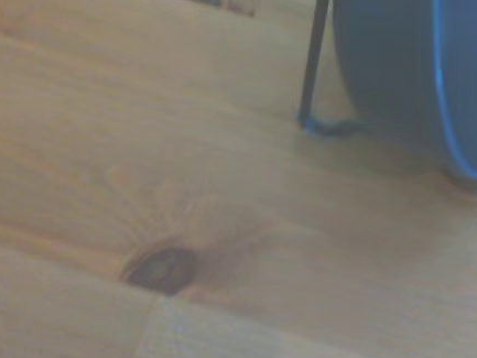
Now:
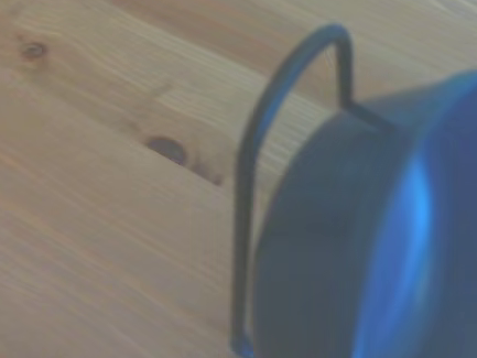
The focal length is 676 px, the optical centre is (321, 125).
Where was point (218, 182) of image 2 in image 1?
[252, 13]
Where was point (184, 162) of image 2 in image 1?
[220, 4]
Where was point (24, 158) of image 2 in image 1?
[91, 24]
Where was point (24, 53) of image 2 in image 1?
out of view
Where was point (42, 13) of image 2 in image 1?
out of view
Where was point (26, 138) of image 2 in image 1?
[87, 9]
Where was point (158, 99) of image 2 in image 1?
out of view
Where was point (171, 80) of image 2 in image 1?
out of view
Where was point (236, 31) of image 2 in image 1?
out of view
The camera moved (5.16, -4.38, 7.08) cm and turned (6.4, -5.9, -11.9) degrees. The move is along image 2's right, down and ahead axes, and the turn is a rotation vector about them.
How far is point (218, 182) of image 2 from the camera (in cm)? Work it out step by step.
In image 1: (252, 13)
Lens distortion: small
With the camera's turn undone = (252, 13) rotated by (-6.4, 5.9, 11.9) degrees = (338, 85)
Shift in x = 338 - 218 = 120 px
Pixels from centre = 338 - 321 = 17 px
Depth = (focal length × move right - pixels from centre × move ahead) / shift = (676 × 5.16 - 17 × 7.08) / 120 = (3488.16 - 120.36) / 120 = 3367.8 / 120 = 28.1 cm
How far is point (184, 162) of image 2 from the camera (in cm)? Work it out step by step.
In image 1: (220, 4)
Lens distortion: small
With the camera's turn undone = (220, 4) rotated by (-6.4, 5.9, 11.9) degrees = (310, 70)
Shift in x = 310 - 184 = 126 px
Pixels from centre = 310 - 321 = -11 px
Depth = (focal length × move right - pixels from centre × move ahead) / shift = (676 × 5.16 - (-11) × 7.08) / 126 = (3488.16 - (-77.88)) / 126 = 3566.04 / 126 = 28.3 cm
